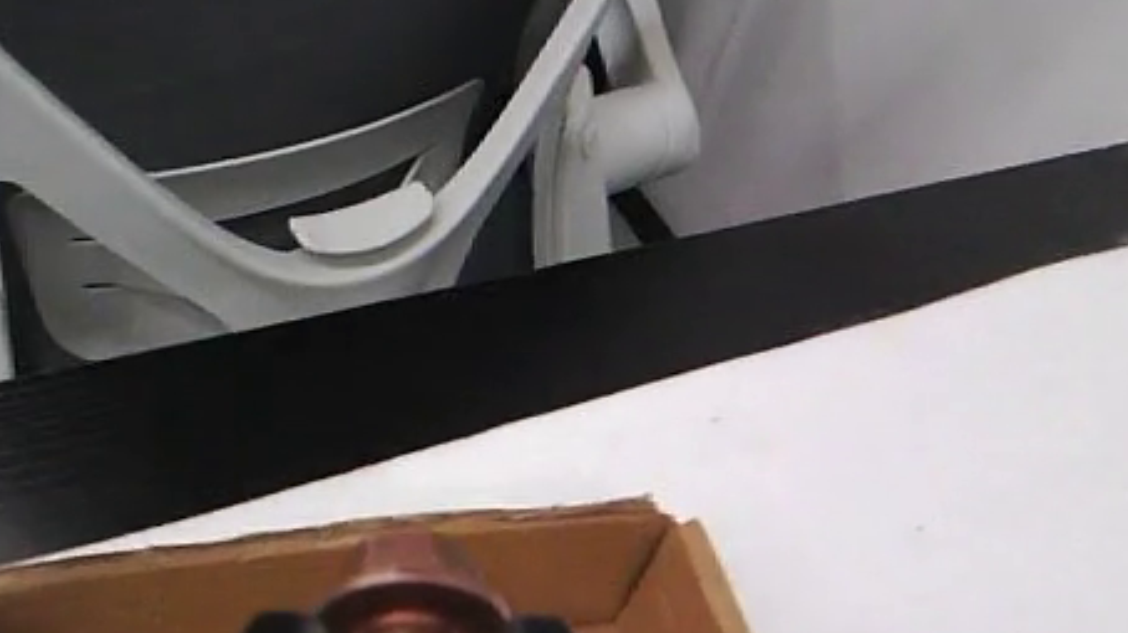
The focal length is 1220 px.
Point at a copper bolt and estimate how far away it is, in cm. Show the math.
Pixel: (418, 611)
Opposite edges: (326, 604), (505, 608)
Size in the image = √((505 − 326)² + (608 − 604)²) = 179 px
Physical size ≈ 1.7 cm
Depth = focal length × physical size ÷ size in the image = 1220 × 1.7 ÷ 179 = 11.6 cm
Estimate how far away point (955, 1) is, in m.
0.851
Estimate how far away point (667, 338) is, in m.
0.349
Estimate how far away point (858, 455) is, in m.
0.324
